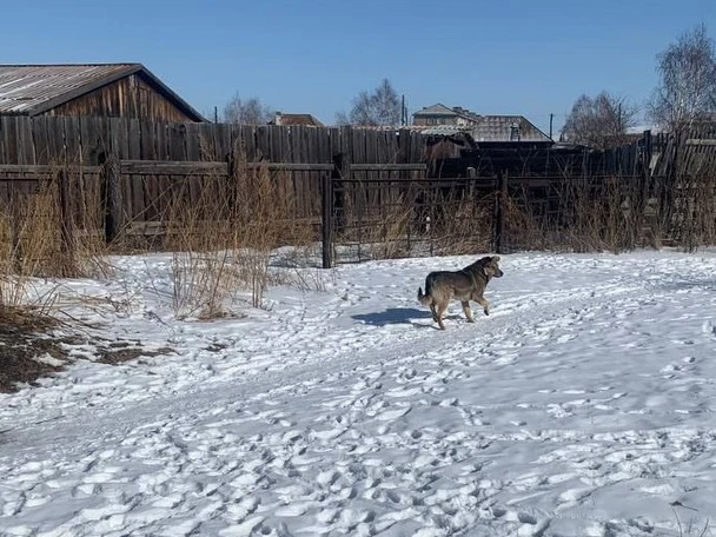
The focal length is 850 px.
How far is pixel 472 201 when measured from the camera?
17.3m

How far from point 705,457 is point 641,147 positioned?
1338 centimetres

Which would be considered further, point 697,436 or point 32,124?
point 32,124

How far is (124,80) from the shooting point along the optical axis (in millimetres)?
27128

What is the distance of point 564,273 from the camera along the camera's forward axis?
566 inches

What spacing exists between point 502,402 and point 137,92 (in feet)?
76.9

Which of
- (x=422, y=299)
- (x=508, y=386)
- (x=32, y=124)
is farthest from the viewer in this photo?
(x=32, y=124)

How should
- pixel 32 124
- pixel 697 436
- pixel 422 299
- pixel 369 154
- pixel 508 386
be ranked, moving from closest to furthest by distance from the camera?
pixel 697 436
pixel 508 386
pixel 422 299
pixel 32 124
pixel 369 154

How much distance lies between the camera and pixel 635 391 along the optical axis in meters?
6.98

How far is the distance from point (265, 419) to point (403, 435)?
1233 millimetres

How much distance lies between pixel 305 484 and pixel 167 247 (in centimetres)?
1032

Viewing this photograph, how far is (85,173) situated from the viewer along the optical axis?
15218 mm

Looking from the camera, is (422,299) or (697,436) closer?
(697,436)

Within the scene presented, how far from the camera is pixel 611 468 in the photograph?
523 centimetres

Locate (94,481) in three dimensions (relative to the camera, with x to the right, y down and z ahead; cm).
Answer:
(-170, 138, 567)

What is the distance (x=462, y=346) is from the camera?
946cm

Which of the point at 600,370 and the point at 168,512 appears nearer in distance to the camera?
the point at 168,512

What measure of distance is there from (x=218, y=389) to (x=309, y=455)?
2.28 meters

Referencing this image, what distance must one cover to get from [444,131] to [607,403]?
42049 millimetres

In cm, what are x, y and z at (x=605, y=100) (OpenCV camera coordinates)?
(1841, -1249, 6267)

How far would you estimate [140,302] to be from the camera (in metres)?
11.1

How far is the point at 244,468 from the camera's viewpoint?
5.83 m

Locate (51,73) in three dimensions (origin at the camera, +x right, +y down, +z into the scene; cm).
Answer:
(-937, -597, 2745)
